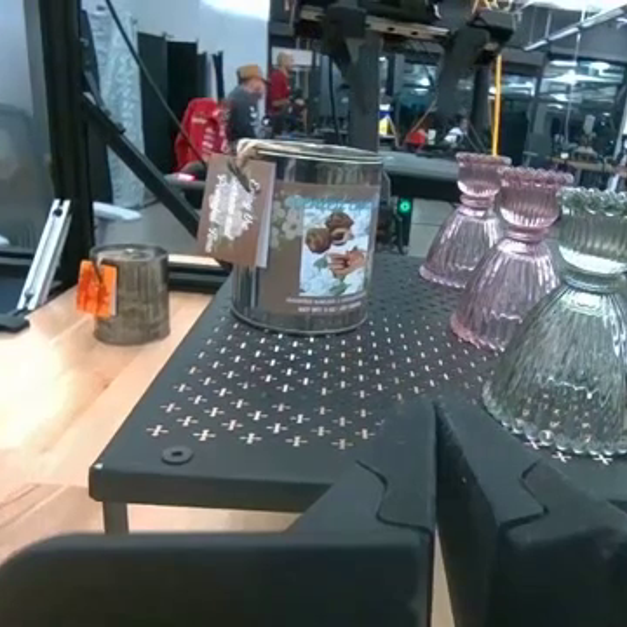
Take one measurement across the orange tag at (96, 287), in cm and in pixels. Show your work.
True size ≈ 4.9 cm
Edge pixels: (96, 267), (96, 316)
Size in pixels = 316 - 267 = 49 px
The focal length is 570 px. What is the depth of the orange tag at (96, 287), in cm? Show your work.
Depth = focal length * true size / size in pixels = 570 * 4.9 / 49 = 57.0 cm
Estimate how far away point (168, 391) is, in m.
0.22
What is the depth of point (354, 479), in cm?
6.9
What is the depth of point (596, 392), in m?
0.21
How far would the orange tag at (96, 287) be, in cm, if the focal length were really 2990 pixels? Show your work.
Depth = focal length * true size / size in pixels = 2990 * 4.9 / 49 = 299.0 cm
